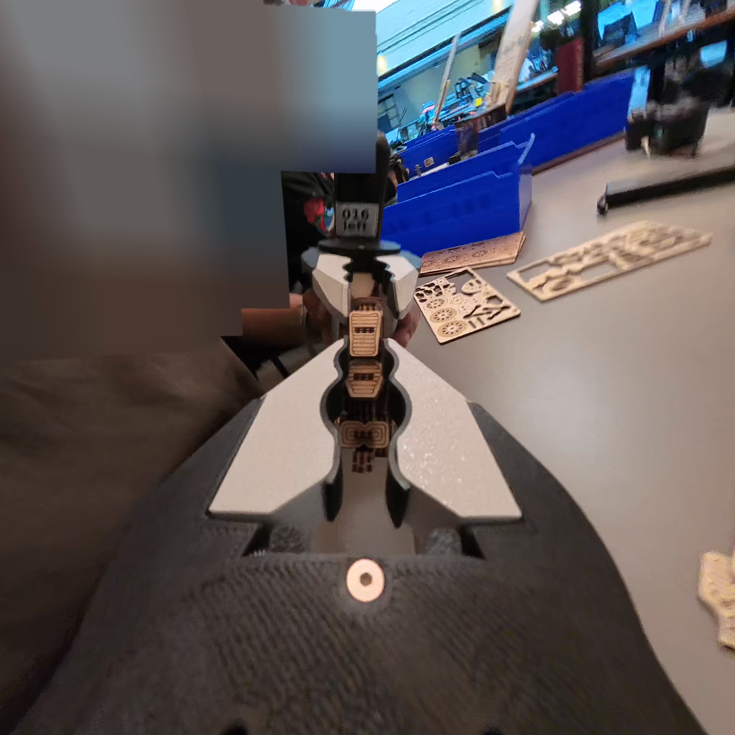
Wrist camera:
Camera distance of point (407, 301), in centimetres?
18.2 cm.
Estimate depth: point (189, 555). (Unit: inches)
2.2 in.
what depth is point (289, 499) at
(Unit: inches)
2.6 in.
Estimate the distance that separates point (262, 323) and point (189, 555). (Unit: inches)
14.3 in.
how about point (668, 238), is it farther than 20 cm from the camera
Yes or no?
Yes.
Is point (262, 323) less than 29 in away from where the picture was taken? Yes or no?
Yes.
